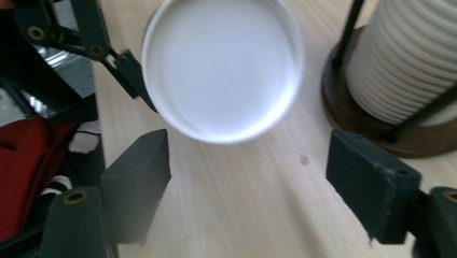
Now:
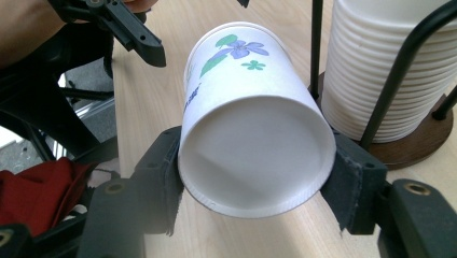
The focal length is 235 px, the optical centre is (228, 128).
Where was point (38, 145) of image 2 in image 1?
[12, 94]
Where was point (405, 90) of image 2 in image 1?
out of view
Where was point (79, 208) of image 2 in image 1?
[60, 178]
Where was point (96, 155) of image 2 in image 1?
[78, 112]
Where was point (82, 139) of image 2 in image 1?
[59, 94]
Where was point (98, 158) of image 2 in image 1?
[81, 116]
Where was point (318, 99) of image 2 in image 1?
[343, 65]
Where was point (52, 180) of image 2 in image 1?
[25, 146]
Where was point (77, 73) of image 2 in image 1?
hidden
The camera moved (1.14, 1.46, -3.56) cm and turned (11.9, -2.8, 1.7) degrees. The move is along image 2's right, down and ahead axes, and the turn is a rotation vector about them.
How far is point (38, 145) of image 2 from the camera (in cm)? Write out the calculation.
Same point in image 1: (12, 94)
Lens distortion: small
With the camera's turn undone = (12, 94) rotated by (-11.9, 2.8, -1.7) degrees = (33, 149)
Disparity in x = 33 - 38 = -5 px, too small to triangulate
Depth ≈ 108.5 cm
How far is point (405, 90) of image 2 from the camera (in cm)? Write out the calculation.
Same point in image 1: out of view, so can't triangulate
Depth ≈ 12.9 cm
